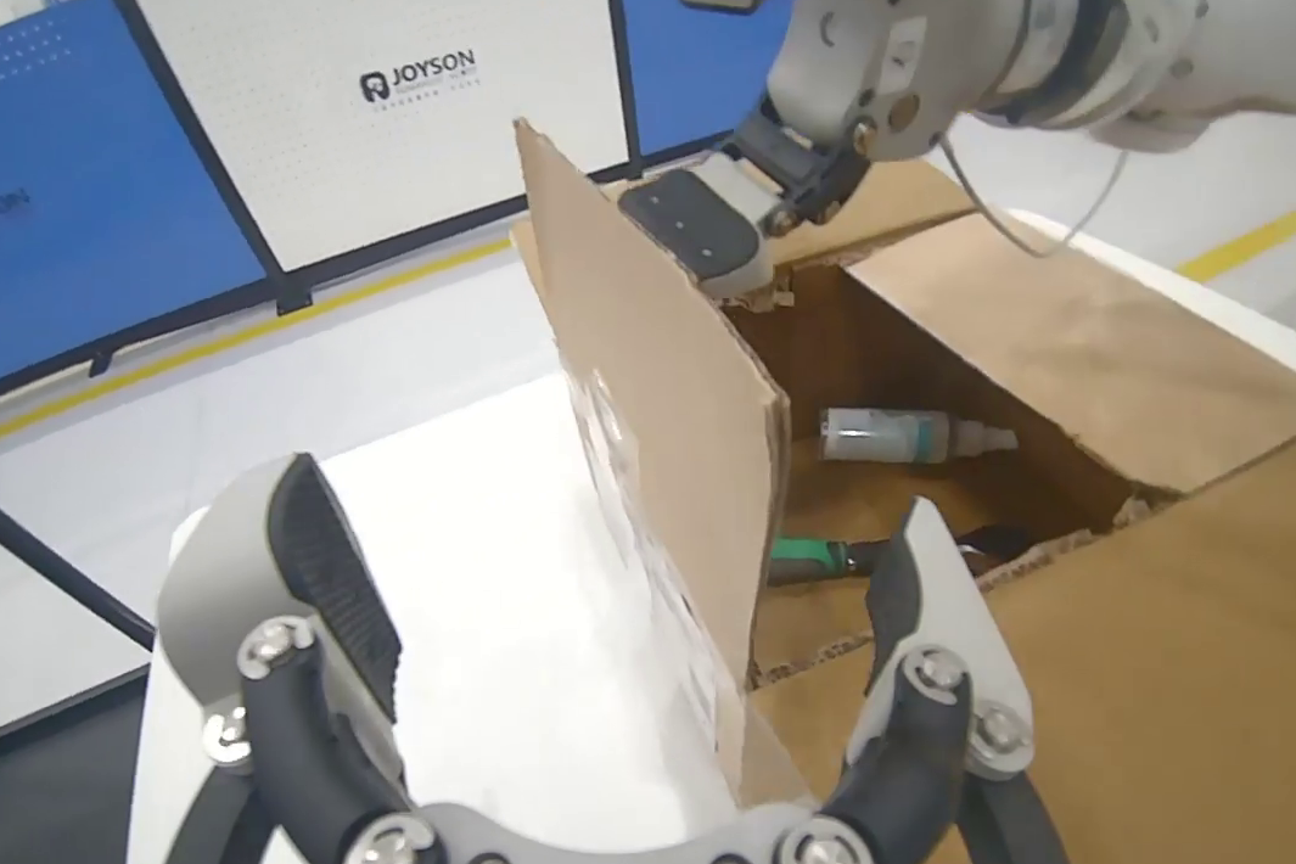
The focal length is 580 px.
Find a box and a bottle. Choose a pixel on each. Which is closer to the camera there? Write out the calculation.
Box: pixel (1184, 622), depth ≈ 16.3 cm
Bottle: pixel (848, 431), depth ≈ 42.1 cm
Compare the depths: 16.3 < 42.1
Closer to the camera: box
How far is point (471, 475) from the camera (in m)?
0.511
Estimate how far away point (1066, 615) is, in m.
0.177
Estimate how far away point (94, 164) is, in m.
1.717
